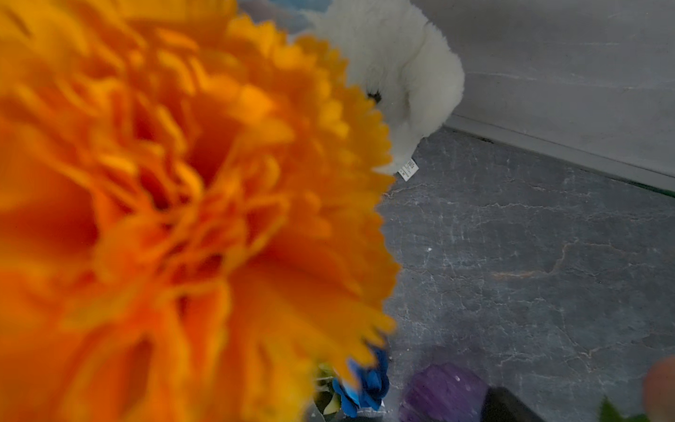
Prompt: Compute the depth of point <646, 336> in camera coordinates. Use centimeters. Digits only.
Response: 38.2

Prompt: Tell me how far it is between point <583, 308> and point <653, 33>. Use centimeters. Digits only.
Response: 27.8

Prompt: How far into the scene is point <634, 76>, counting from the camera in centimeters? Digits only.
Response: 33.4

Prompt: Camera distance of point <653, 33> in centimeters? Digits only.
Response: 29.3

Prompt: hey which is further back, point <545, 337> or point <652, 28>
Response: point <545, 337>

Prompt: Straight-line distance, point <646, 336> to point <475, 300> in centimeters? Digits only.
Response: 20.8

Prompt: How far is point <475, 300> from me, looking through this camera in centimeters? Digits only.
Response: 38.6

